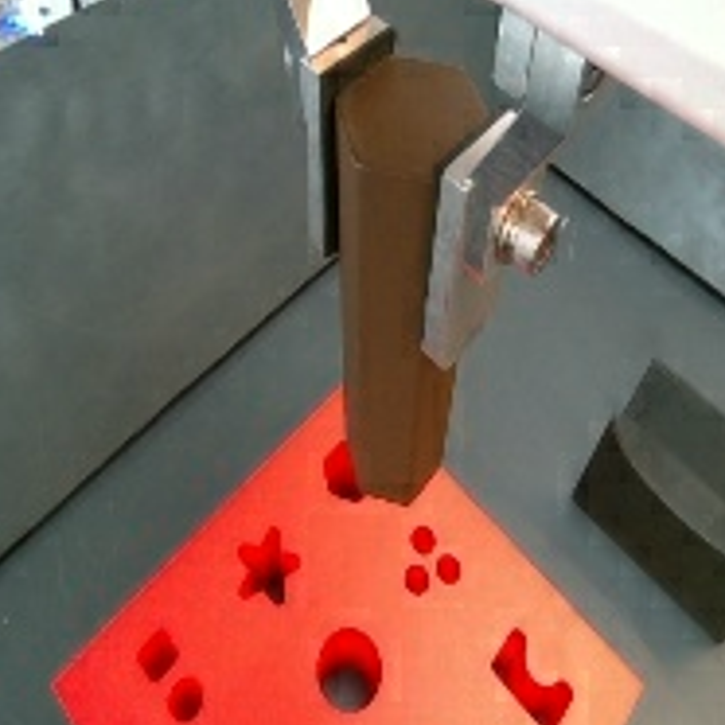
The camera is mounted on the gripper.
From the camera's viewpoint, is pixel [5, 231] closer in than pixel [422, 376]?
No.
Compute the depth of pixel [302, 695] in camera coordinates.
Pixel [302, 695] sits about 32.0 cm away.
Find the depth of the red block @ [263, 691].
Close to 32.0 cm.
